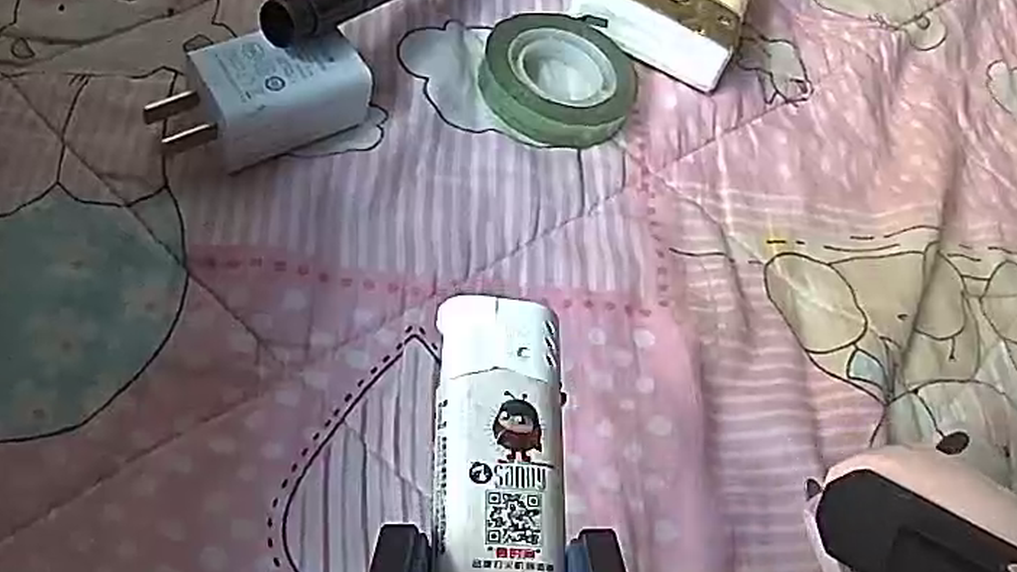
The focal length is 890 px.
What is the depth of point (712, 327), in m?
0.24
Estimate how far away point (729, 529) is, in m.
0.21
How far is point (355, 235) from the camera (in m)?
0.22
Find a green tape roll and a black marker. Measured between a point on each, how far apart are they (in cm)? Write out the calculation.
Green tape roll: pixel (555, 76), depth ≈ 26.2 cm
Black marker: pixel (322, 5), depth ≈ 21.8 cm
Difference in the image plane ≈ 6.3 cm
Depth difference = 26.2 - 21.8 = 4.4 cm
Distance = sqrt(difference in the image plane^2 + depth difference^2) = sqrt(6.3^2 + 4.4^2) = 7.7 cm
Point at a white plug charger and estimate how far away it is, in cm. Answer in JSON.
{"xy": [265, 102], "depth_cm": 21.3}
